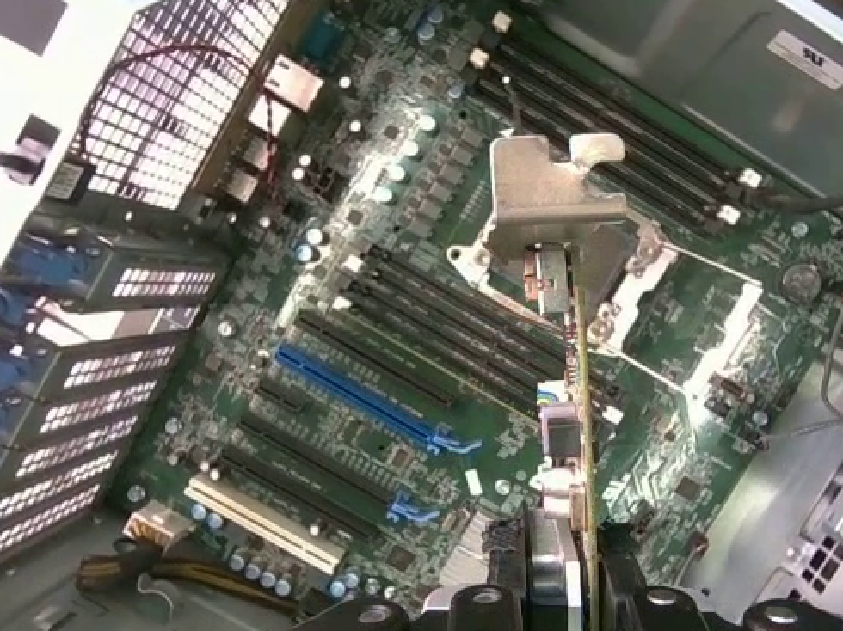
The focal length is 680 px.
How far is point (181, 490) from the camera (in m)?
0.351
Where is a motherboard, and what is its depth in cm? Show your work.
Pixel: (341, 432)
Edges: (236, 213), (733, 484)
Apparent size = √((733 − 236)² + (484 − 213)²) = 566 px
True size ≈ 29.1 cm
Depth = focal length × true size / apparent size = 680 × 29.1 / 566 = 35.0 cm
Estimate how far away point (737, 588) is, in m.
0.382
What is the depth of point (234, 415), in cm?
34.9
